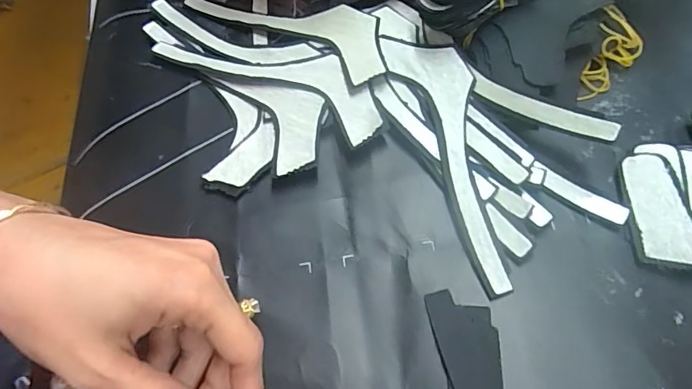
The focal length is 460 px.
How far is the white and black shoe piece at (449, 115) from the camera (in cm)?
28.7
